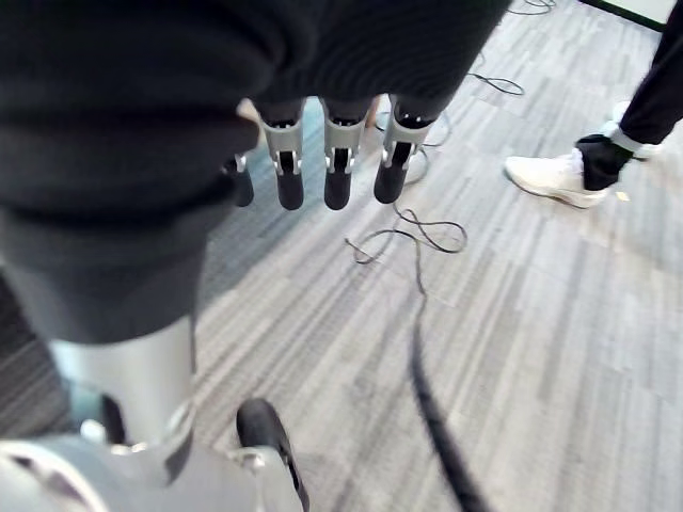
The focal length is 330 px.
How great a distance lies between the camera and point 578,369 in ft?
2.369

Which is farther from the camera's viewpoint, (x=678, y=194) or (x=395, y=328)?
(x=678, y=194)

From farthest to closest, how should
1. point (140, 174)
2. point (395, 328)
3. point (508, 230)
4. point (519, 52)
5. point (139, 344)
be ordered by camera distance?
point (519, 52), point (508, 230), point (395, 328), point (139, 344), point (140, 174)

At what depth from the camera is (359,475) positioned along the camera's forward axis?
56.7cm

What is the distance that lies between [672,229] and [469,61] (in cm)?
136.4

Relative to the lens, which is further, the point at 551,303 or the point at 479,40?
the point at 551,303

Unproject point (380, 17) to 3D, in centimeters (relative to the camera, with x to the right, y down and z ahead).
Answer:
(0.8, -4.7, 6.1)

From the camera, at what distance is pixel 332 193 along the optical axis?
197mm

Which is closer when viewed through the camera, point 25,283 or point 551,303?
point 25,283

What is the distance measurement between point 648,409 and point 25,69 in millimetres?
1006

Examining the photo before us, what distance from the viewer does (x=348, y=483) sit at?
1.834 ft

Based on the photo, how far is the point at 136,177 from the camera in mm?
68

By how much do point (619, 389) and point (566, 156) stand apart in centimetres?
66.0

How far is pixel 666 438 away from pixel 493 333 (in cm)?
38.6

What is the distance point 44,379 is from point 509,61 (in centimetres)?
186.8

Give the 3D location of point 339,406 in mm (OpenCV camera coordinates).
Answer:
(11, 244, 619)

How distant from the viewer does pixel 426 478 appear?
577 mm

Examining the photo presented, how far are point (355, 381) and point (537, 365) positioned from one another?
39.7 centimetres

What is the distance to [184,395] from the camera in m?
0.155

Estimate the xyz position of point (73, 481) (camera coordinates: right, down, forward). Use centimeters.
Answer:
(-11.1, 8.8, 14.2)

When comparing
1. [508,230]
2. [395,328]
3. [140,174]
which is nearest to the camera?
[140,174]

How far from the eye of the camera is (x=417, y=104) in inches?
3.69

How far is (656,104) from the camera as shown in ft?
2.632
